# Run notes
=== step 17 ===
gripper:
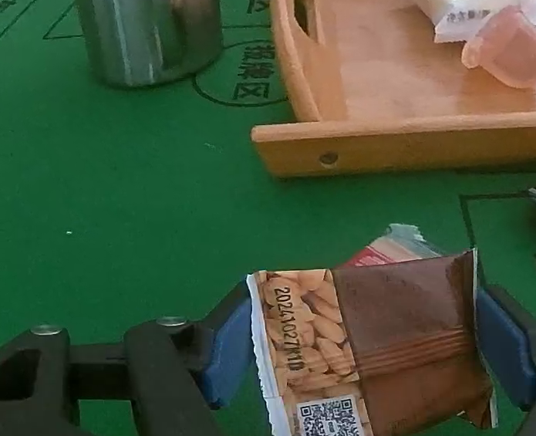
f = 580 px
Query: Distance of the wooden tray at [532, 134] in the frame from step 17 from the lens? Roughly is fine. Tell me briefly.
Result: Approximately 232 mm.
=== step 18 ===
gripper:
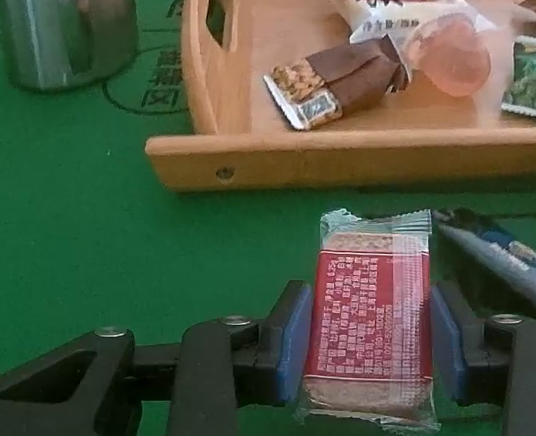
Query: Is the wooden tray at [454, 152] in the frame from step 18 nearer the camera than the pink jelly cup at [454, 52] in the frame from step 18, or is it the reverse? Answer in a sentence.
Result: The wooden tray is closer.
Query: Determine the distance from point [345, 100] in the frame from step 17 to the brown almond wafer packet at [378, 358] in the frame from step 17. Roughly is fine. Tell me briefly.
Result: Roughly 175 mm in a straight line.
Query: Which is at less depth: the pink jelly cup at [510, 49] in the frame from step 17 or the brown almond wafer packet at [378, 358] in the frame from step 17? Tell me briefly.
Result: The brown almond wafer packet, I think.
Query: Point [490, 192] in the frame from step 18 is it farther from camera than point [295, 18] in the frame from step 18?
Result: no
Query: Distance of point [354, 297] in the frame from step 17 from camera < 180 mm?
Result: yes
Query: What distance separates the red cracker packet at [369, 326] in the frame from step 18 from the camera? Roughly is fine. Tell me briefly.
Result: Looks like 146 mm.
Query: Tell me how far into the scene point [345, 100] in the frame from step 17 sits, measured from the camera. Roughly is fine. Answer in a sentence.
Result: I'd estimate 283 mm.
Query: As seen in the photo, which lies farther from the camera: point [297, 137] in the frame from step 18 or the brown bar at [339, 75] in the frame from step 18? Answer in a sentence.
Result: That's the brown bar at [339, 75] in the frame from step 18.
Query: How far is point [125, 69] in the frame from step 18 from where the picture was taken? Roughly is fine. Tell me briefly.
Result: Approximately 328 mm.
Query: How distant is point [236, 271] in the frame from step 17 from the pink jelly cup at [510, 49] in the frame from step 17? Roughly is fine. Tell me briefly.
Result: About 177 mm.
